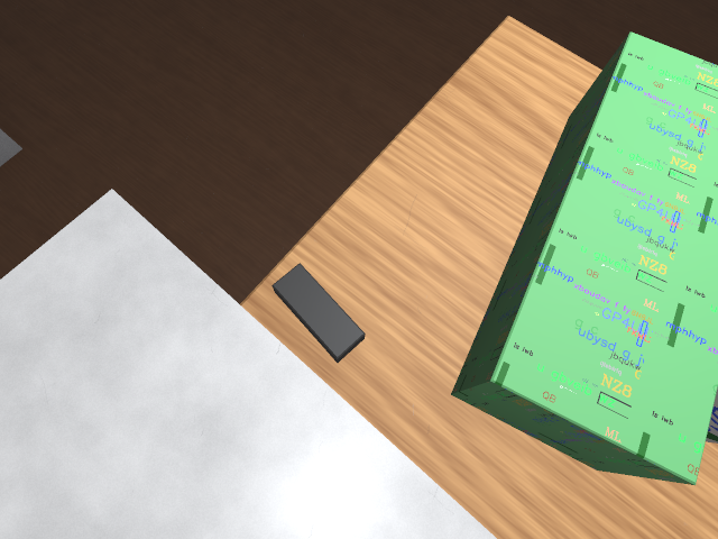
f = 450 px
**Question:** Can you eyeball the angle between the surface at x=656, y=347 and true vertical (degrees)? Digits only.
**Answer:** 90

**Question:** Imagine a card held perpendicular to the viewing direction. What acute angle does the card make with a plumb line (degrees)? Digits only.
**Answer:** 70

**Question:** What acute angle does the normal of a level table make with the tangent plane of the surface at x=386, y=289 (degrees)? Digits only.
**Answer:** 90

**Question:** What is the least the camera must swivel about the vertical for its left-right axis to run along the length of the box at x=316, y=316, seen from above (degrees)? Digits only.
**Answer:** 48

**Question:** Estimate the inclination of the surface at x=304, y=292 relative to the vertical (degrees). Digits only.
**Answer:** 90

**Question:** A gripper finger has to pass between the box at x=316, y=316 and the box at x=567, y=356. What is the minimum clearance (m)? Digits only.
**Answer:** 0.06

